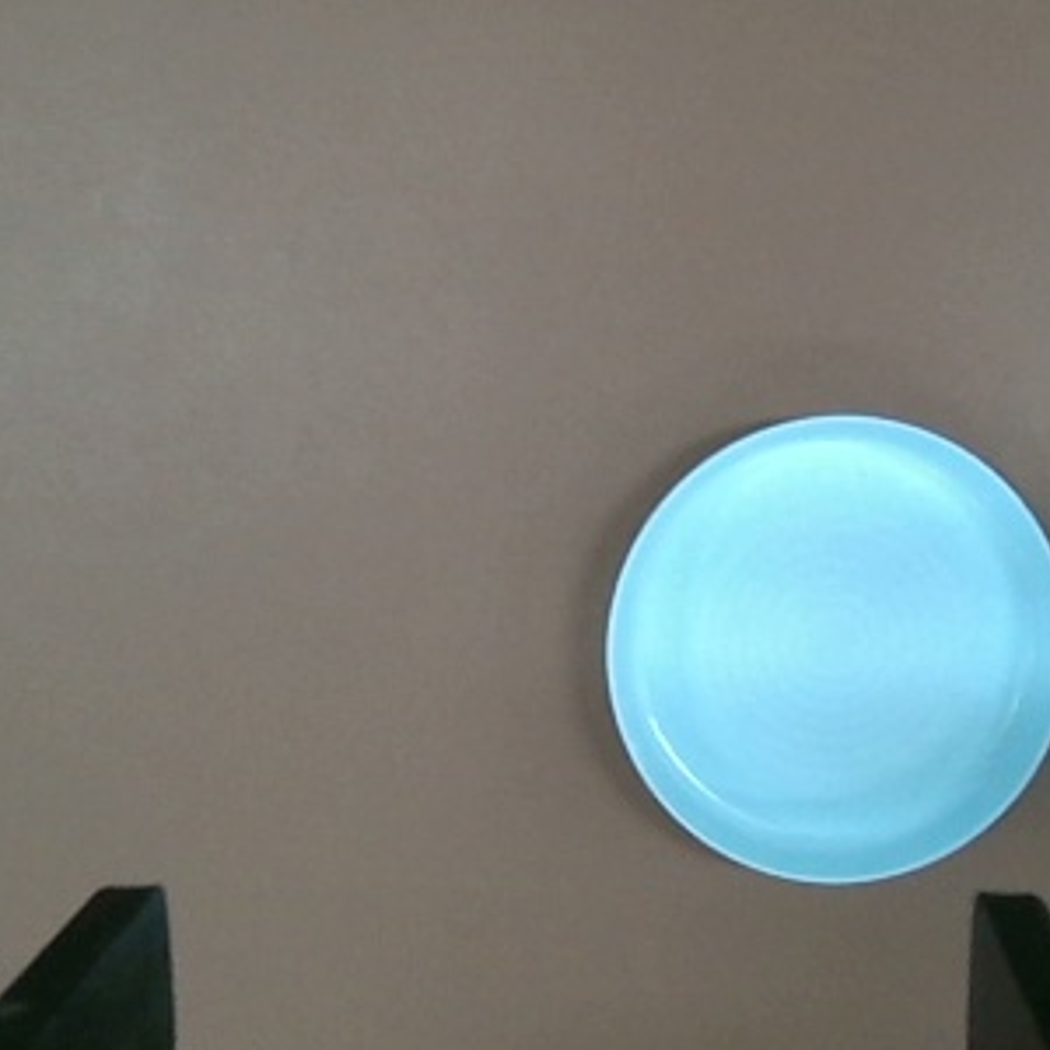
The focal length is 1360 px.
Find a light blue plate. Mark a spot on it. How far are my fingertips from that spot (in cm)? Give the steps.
Where the fingertips would meet: pixel (570, 968), depth ≈ 16.4 cm
Light blue plate: pixel (841, 614), depth ≈ 55.0 cm
Ahead = object depth − fingertip depth = 55.0 − 16.4 = 38.6 cm
Right of the fingertips ≈ 8.6 cm
Down from the fingertips ≈ 0.2 cm
Total distance = √(ahead² + right² + down²) = √(38.6² + 8.6² + 0.2²) = 39.5 cm
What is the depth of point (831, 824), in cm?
54.9
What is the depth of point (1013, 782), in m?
0.545
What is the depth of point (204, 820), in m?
0.537
